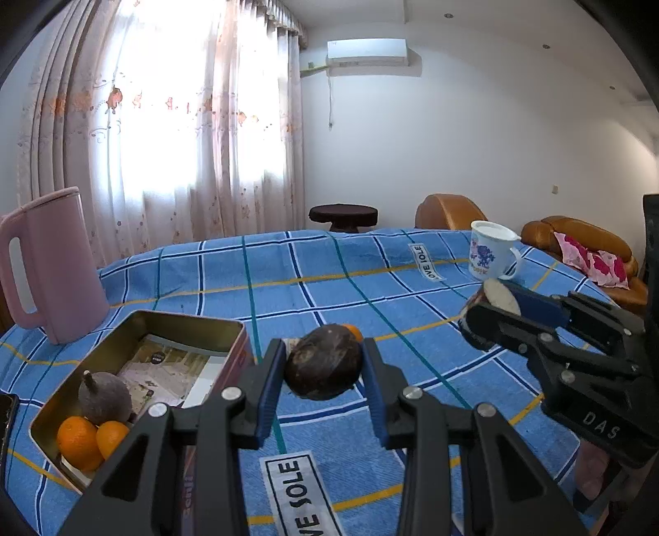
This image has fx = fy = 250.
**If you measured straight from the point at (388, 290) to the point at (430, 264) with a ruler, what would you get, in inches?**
5.2

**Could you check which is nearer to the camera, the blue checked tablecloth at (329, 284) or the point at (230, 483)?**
point at (230, 483)

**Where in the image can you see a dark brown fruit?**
(323, 362)

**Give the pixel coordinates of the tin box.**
(231, 330)

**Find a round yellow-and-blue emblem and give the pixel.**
Not in this picture.

